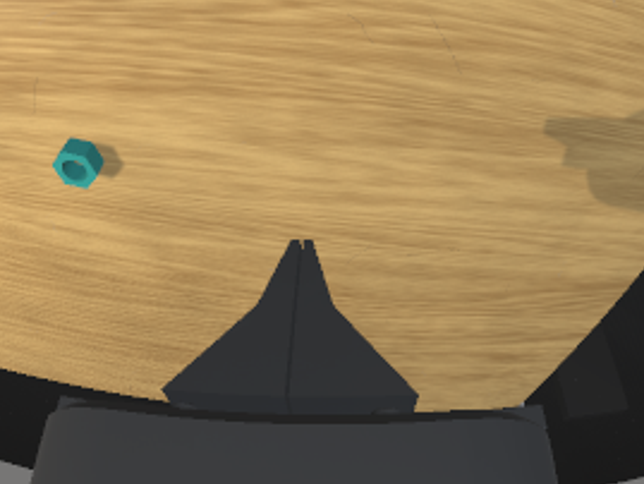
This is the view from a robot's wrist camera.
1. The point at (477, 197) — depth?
Approx. 229 mm
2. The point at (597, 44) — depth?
Approx. 167 mm
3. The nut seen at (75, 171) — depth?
Approx. 212 mm
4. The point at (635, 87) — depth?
Approx. 181 mm
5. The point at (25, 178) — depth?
Approx. 223 mm
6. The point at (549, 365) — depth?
Approx. 366 mm
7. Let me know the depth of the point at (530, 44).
Approx. 169 mm
